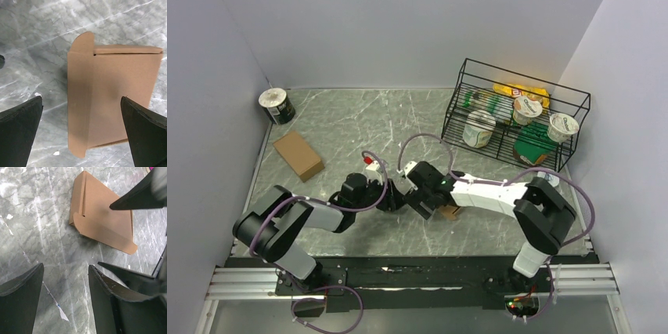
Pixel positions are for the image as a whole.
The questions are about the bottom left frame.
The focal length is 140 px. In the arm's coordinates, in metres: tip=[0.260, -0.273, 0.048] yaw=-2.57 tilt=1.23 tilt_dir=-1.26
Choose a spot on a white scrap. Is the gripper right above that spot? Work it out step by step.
White scrap: pixel (63, 315)
Spot straight below the gripper: (50, 270)
Gap right in the image ≈ 0.024 m
Gap up in the image ≈ -0.057 m
Image right, in the arm's axes = (cos(yaw), sin(yaw)) = (cos(-2.57), sin(-2.57)) = (-0.841, -0.541)
Image up, in the arm's axes = (-sin(yaw), cos(yaw)) = (0.541, -0.841)
Move = gap right × image right + gap up × image up = 0.024 × (-0.841, -0.541) + (-0.057) × (0.541, -0.841) = (-0.051, 0.035) m
Target = tip + move = (0.260, -0.273) + (-0.051, 0.035) = (0.209, -0.238) m
Length of the move = √((-0.051)² + 0.035²) = 0.062 m
Lined up (within 0.02 m)? 0.062 ≥ 0.02, so no
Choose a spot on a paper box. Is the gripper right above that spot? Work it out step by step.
Paper box: pixel (102, 219)
Spot straight below the gripper: (50, 270)
Gap right in the image ≈ 0.066 m
Gap up in the image ≈ 0.081 m
Image right, in the arm's axes = (cos(yaw), sin(yaw)) = (cos(-2.57), sin(-2.57)) = (-0.841, -0.541)
Image up, in the arm's axes = (-sin(yaw), cos(yaw)) = (0.541, -0.841)
Move = gap right × image right + gap up × image up = 0.066 × (-0.841, -0.541) + 0.081 × (0.541, -0.841) = (-0.012, -0.104) m
Target = tip + move = (0.260, -0.273) + (-0.012, -0.104) = (0.248, -0.377) m
Length of the move = √((-0.012)² + (-0.104)²) = 0.105 m
Lined up (within 0.02 m)? 0.105 ≥ 0.02, so no
